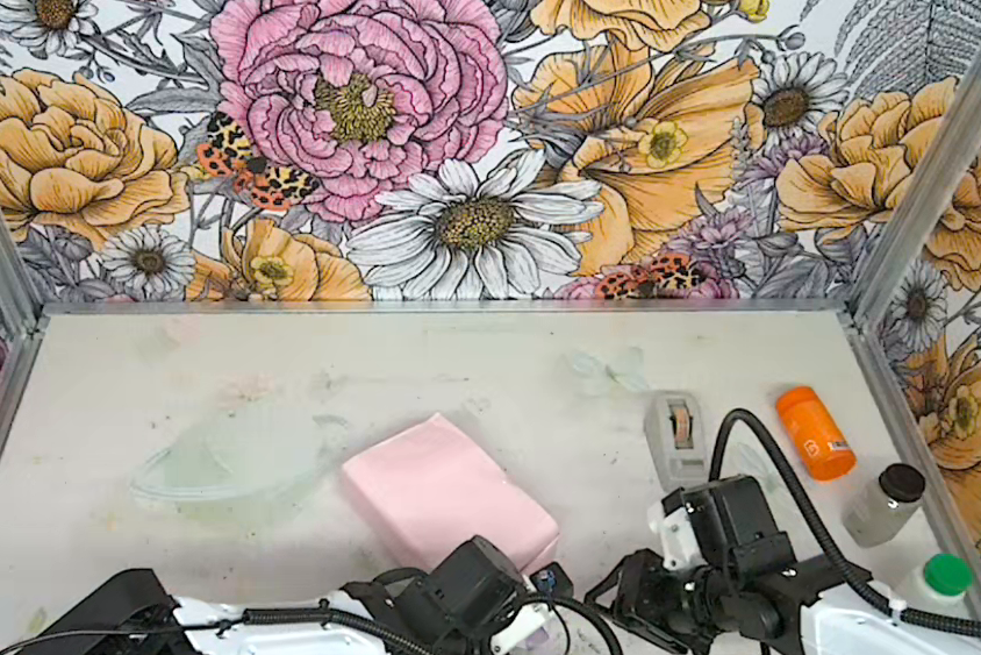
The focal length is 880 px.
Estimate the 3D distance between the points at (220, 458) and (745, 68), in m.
0.769
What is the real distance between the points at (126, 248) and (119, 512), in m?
0.389
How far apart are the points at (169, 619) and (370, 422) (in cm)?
62.3
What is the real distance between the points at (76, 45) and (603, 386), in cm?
75.7
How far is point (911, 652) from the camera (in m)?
0.546
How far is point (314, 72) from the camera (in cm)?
102.0
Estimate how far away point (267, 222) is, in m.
1.183
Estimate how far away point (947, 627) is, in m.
0.544
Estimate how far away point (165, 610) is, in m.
0.511
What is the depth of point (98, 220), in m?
1.186
